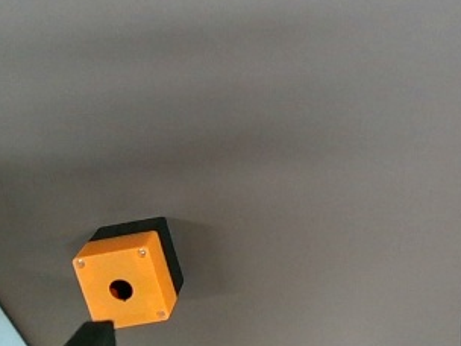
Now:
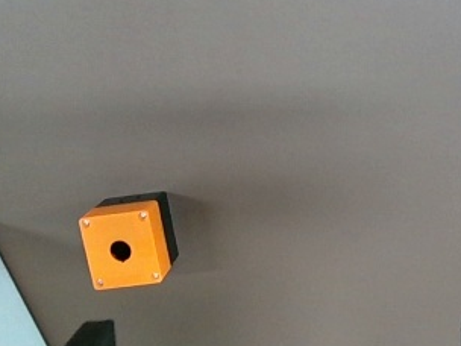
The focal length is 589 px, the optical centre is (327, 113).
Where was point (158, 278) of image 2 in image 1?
[164, 315]
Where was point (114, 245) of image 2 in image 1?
[113, 284]
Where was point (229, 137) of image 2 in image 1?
[230, 155]
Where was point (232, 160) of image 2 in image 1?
[235, 179]
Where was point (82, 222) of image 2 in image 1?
[76, 262]
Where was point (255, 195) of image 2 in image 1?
[262, 214]
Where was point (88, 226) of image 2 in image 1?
[83, 266]
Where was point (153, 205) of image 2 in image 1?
[153, 238]
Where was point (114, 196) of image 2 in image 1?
[109, 224]
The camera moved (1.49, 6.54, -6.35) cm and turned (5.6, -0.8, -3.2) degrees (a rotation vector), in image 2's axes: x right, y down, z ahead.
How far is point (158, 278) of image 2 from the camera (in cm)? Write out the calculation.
Match in image 1: (164, 315)
Lens distortion: small
Without the rotation = (164, 315) rotated by (-5.6, 0.8, 3.2) degrees = (154, 371)
Disparity in y = 371 − 278 = 93 px
Pixels from centre = 371 − 113 = 258 px
Depth = (focal length × move down − pixels from centre × move ahead) ÷ disparity = (589 × 6.54 − 258 × (-6.35)) ÷ 93 = (3852.06 − (-1638.3)) ÷ 93 = 5490.36 ÷ 93 = 59.0 cm
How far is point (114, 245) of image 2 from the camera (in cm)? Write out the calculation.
Match in image 1: (113, 284)
Lens distortion: small
Without the rotation = (113, 284) rotated by (-5.6, 0.8, 3.2) degrees = (104, 335)
Disparity in y = 335 − 245 = 90 px
Pixels from centre = 335 − 113 = 222 px
Depth = (focal length × move down − pixels from centre × move ahead) ÷ disparity = (589 × 6.54 − 222 × (-6.35)) ÷ 90 = (3852.06 − (-1409.7)) ÷ 90 = 5261.76 ÷ 90 = 58.5 cm
